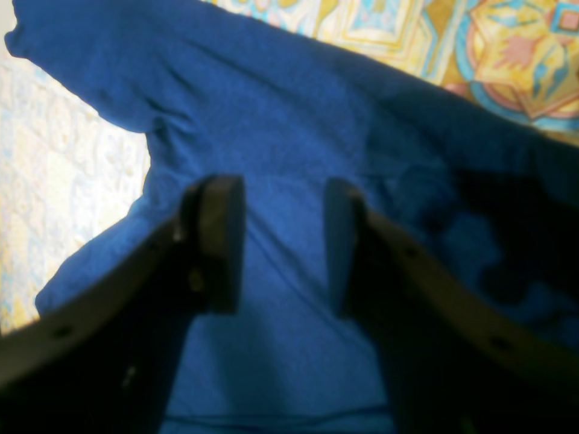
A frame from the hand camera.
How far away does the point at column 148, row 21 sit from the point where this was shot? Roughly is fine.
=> 32 cm
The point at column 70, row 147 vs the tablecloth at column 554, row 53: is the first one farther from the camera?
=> Yes
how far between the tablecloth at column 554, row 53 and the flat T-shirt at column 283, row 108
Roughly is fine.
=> 15 cm
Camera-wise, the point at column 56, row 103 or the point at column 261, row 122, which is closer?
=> The point at column 261, row 122
